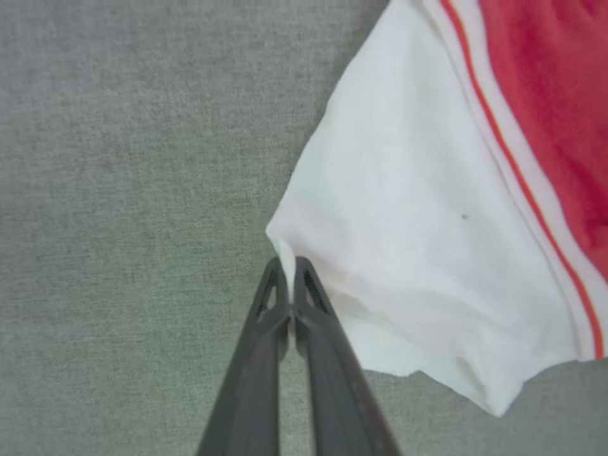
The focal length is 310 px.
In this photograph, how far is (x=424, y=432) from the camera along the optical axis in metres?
0.150

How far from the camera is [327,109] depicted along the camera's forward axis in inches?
4.27

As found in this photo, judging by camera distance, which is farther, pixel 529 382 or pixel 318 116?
pixel 529 382

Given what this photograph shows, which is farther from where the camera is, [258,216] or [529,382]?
[529,382]

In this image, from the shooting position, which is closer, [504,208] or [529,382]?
[504,208]

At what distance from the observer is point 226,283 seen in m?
0.119

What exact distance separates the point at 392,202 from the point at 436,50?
5.3 centimetres

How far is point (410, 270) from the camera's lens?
0.121 meters

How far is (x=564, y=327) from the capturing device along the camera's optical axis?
0.129m

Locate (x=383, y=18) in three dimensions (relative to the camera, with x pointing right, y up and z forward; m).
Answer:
(0.026, 0.069, 0.100)

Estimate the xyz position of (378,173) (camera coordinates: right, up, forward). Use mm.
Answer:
(26, 20, 112)

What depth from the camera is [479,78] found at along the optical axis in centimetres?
10.4

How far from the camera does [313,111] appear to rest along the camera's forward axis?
0.111 metres

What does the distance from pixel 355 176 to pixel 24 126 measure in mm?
121

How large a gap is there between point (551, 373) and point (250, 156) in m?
0.168

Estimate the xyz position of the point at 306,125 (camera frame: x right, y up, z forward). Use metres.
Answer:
(0.001, 0.037, 0.111)

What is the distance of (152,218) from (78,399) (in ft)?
0.286

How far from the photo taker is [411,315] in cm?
12.3

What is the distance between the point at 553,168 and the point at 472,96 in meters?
0.042

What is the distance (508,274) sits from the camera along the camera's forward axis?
0.123m

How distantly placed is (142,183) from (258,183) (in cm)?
4.2
